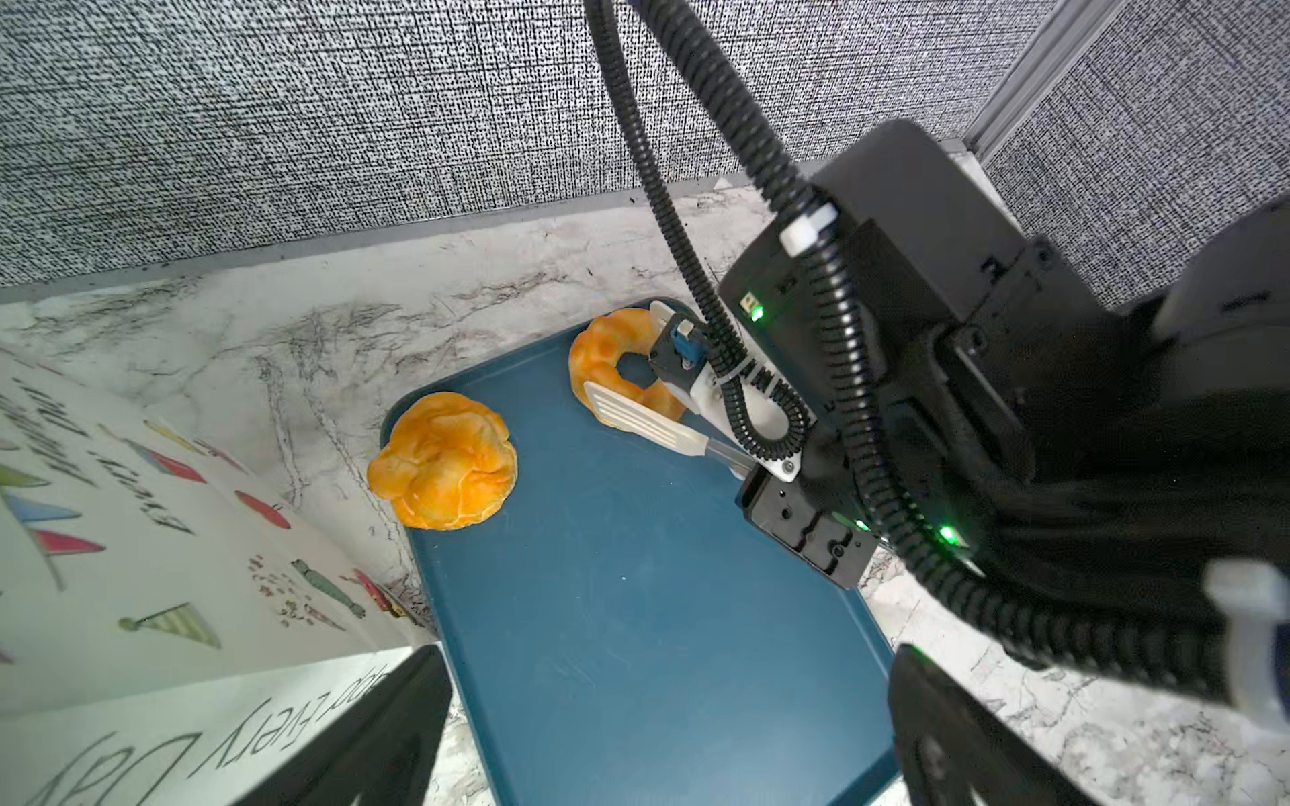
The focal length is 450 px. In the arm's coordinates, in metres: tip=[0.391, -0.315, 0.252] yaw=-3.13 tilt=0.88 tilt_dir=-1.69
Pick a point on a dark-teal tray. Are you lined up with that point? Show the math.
Dark-teal tray: at (629, 594)
Where the gripper would land if lowered straight down: (606, 635)
Gap right in the image ~ 0.015 m
Gap up in the image ~ 0.025 m
Image right, in the arm's axes = (cos(yaw), sin(yaw)) = (cos(-3.13), sin(-3.13)) = (-1.000, -0.012)
Image up, in the arm's axes = (-sin(yaw), cos(yaw)) = (0.012, -1.000)
Move = gap right * image right + gap up * image up = 0.015 * (-1.000, -0.012) + 0.025 * (0.012, -1.000) = (-0.015, -0.025) m
Target = tip + move = (0.391, -0.315) + (-0.015, -0.025) = (0.376, -0.340) m
Distance to move = sqrt((-0.015)**2 + (-0.025)**2) = 0.029 m
Lined up (within 0.02 m)? 0.029 >= 0.02, so no
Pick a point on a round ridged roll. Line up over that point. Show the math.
Round ridged roll: at (447, 461)
Where the gripper would land if lowered straight down: (606, 635)
Gap right in the image ~ -0.108 m
Gap up in the image ~ 0.097 m
Image right, in the arm's axes = (cos(yaw), sin(yaw)) = (cos(-3.13), sin(-3.13)) = (-1.000, -0.012)
Image up, in the arm's axes = (-sin(yaw), cos(yaw)) = (0.012, -1.000)
Move = gap right * image right + gap up * image up = -0.108 * (-1.000, -0.012) + 0.097 * (0.012, -1.000) = (0.109, -0.096) m
Target = tip + move = (0.391, -0.315) + (0.109, -0.096) = (0.500, -0.411) m
Distance to move = sqrt(0.109**2 + (-0.096)**2) = 0.145 m
Lined up to begin with (within 0.02 m)? 0.145 >= 0.02, so no
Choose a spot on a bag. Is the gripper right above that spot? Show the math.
Bag: at (140, 523)
Where the gripper would land if lowered straight down: (606, 635)
Gap right in the image ~ -0.157 m
Gap up in the image ~ 0.037 m
Image right, in the arm's axes = (cos(yaw), sin(yaw)) = (cos(-3.13), sin(-3.13)) = (-1.000, -0.012)
Image up, in the arm's axes = (-sin(yaw), cos(yaw)) = (0.012, -1.000)
Move = gap right * image right + gap up * image up = -0.157 * (-1.000, -0.012) + 0.037 * (0.012, -1.000) = (0.157, -0.035) m
Target = tip + move = (0.391, -0.315) + (0.157, -0.035) = (0.548, -0.350) m
Distance to move = sqrt(0.157**2 + (-0.035)**2) = 0.161 m
Lined up (within 0.02 m)? 0.161 >= 0.02, so no
